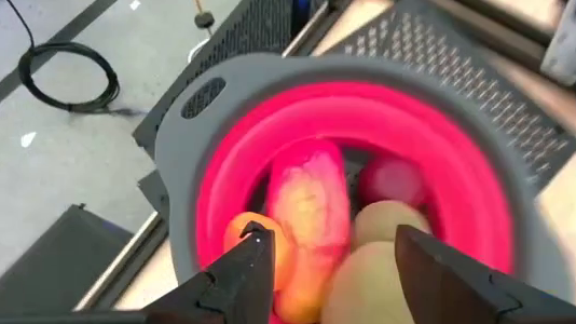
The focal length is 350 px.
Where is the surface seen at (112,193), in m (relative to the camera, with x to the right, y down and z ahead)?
(-0.610, 0.112, 1.233)

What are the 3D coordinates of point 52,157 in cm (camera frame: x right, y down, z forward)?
(-84.2, -1.6, 127.3)

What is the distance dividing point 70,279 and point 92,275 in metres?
0.04

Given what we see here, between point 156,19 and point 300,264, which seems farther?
point 156,19

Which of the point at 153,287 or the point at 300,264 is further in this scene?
the point at 153,287

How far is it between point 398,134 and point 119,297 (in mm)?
315

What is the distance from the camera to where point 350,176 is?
0.846ft

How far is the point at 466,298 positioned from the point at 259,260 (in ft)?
0.15

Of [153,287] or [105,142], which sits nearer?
[153,287]

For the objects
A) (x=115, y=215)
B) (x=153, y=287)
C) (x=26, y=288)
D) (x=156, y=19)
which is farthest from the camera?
(x=156, y=19)

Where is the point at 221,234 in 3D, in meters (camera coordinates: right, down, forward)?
(-0.038, 0.042, 0.199)

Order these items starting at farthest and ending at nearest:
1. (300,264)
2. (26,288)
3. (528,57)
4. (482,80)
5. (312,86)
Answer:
(26,288) → (528,57) → (482,80) → (312,86) → (300,264)

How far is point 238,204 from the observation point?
0.728 ft

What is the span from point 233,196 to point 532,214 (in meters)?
0.17

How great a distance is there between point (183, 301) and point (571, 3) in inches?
27.08

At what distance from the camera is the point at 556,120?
30.2cm

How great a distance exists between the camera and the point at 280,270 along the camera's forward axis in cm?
19.0

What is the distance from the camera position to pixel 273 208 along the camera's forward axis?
0.690ft

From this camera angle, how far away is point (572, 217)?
16.09 inches

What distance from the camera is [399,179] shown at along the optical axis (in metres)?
0.23

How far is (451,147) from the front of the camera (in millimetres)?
222

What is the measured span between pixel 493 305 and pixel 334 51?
28.9 centimetres

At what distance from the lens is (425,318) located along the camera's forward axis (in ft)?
0.27
